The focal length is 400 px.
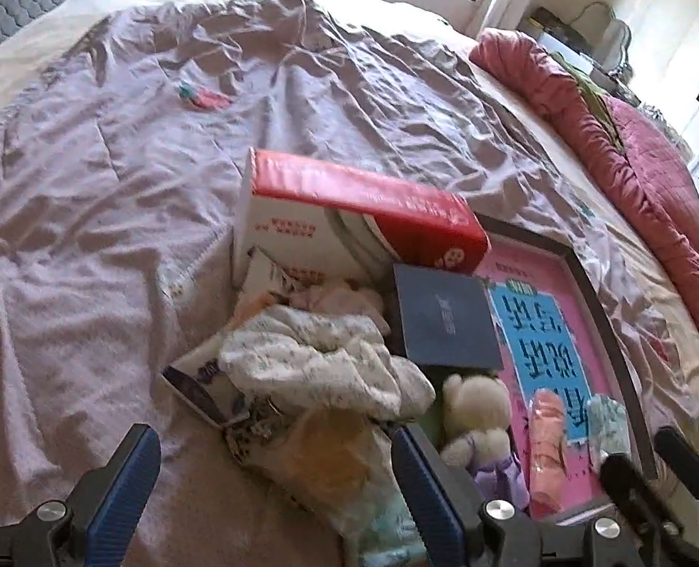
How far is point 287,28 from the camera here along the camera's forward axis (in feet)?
1.90

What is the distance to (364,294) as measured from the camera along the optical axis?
262 millimetres

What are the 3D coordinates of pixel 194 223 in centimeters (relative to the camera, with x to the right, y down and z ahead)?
(-11.9, -4.9, 29.4)

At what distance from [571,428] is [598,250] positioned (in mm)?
364

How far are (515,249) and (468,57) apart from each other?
1086mm

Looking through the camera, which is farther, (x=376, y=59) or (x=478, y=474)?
(x=376, y=59)

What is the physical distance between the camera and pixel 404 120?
575 mm

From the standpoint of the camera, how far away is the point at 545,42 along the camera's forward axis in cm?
241.4

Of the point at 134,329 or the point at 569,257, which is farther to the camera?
the point at 569,257

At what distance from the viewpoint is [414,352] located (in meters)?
0.23

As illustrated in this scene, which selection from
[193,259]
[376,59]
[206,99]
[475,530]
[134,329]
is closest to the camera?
[475,530]

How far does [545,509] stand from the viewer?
241 millimetres

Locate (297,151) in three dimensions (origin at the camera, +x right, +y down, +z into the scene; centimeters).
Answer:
(-5.2, -14.3, 41.3)

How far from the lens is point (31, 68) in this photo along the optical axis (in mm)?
367

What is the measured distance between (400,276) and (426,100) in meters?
0.54

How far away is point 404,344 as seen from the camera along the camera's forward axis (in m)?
0.23

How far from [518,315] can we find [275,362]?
283 millimetres

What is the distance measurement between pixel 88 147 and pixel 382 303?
0.30m

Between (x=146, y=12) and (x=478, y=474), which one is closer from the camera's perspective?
(x=478, y=474)

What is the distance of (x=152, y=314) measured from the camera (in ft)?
0.75

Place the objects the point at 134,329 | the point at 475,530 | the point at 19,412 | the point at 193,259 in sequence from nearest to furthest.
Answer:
the point at 475,530 < the point at 19,412 < the point at 134,329 < the point at 193,259

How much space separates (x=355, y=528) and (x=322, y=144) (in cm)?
37.1

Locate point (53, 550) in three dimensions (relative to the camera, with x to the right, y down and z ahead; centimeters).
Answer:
(-5.3, 4.9, 4.6)
